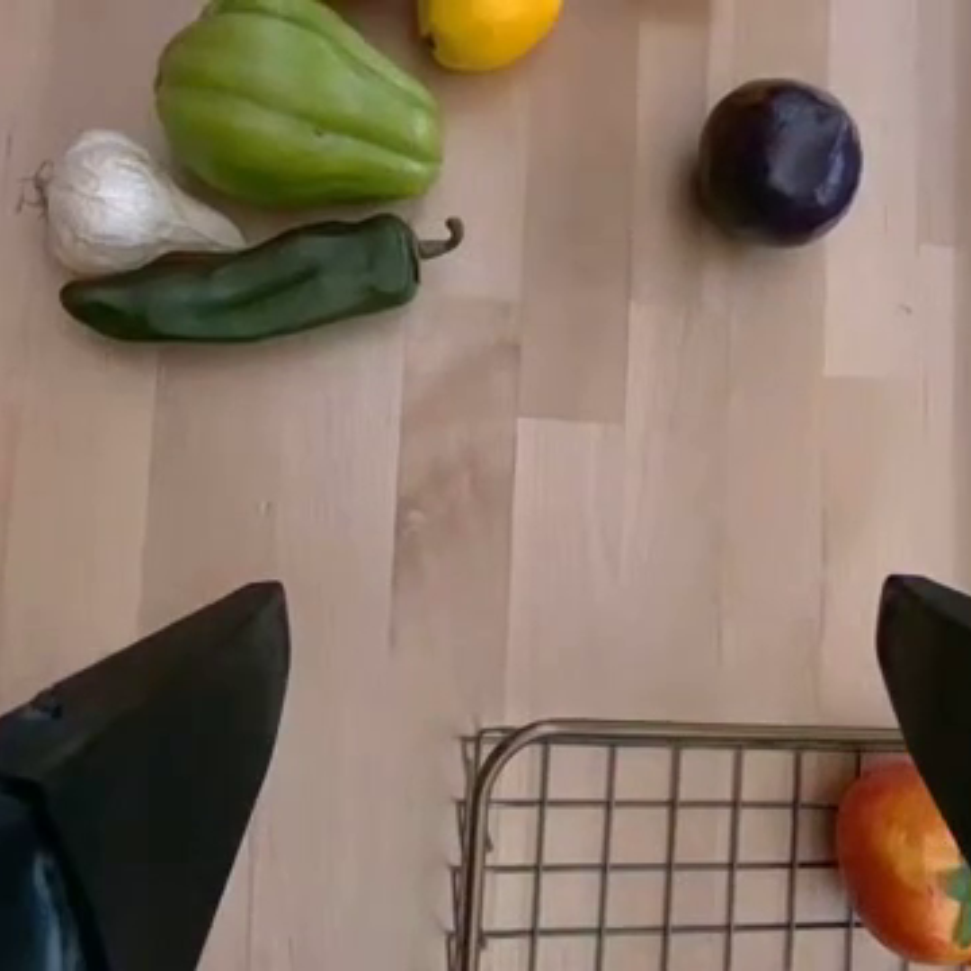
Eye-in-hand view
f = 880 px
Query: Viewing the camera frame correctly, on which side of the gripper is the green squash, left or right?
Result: left
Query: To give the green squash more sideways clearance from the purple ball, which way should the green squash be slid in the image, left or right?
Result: left
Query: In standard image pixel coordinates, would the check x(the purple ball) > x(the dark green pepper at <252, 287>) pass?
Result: yes
